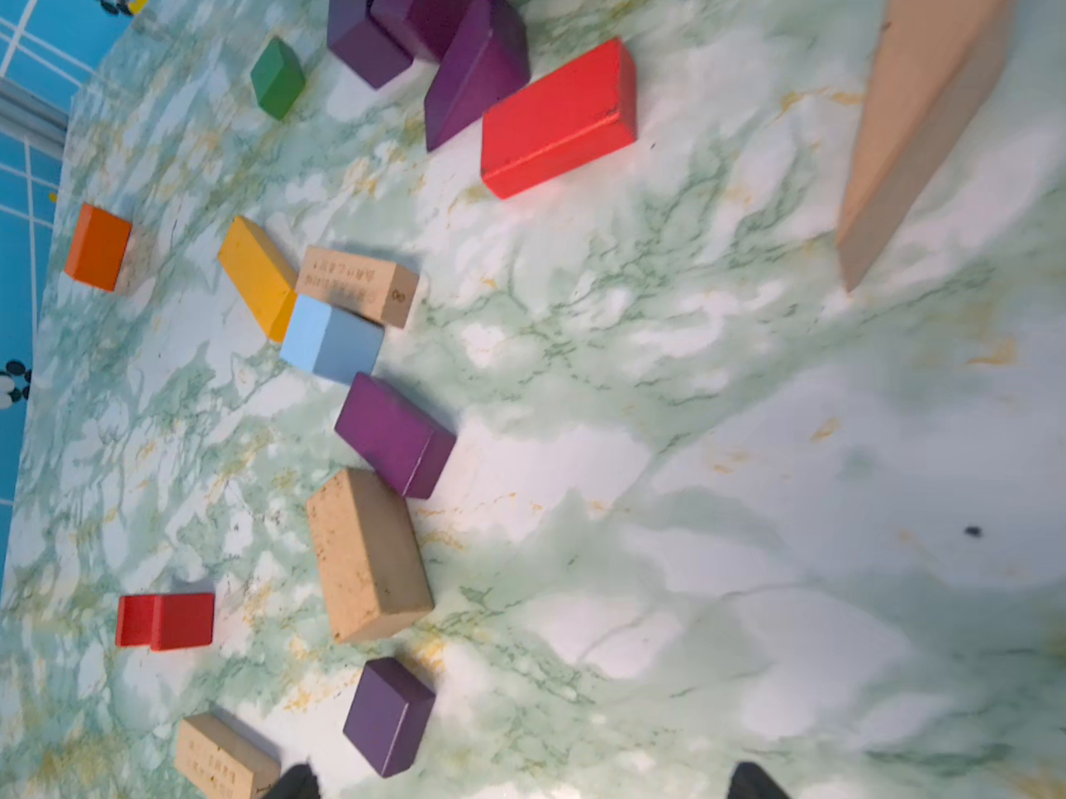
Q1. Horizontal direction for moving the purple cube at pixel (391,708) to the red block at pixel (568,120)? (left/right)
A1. right

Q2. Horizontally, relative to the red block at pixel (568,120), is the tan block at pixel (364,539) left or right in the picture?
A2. left

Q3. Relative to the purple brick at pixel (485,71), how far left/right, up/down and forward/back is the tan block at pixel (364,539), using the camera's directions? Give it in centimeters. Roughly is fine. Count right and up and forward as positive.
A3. (-4, -17, -1)

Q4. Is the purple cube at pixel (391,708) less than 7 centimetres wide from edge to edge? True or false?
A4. true

